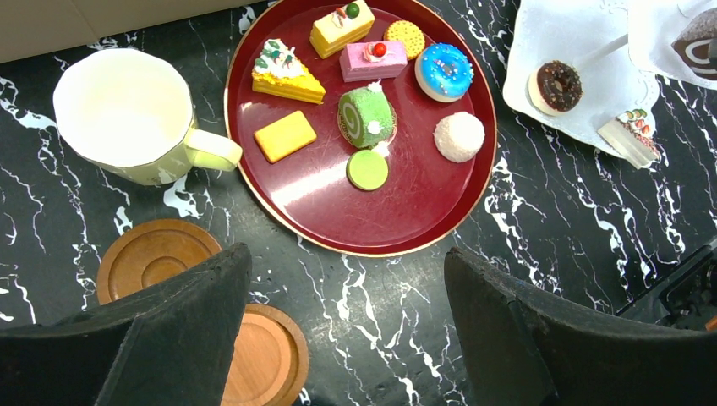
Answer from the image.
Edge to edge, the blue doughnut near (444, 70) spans 6.7 centimeters.
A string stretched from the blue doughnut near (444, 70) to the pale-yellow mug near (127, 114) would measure 31.9 centimeters.
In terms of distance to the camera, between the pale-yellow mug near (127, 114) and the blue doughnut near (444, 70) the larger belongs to the blue doughnut.
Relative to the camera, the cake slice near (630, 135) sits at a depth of 46.5 centimeters.
